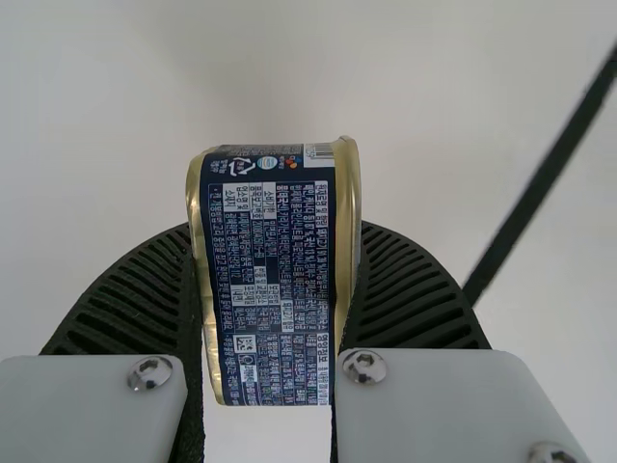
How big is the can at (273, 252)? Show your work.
Physical span ≈ 7.9 cm
Edges: (273, 145), (273, 404)
Span in the image = 404 - 145 = 259 px
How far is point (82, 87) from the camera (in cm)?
25.3
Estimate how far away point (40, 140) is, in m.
0.250
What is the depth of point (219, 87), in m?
0.264
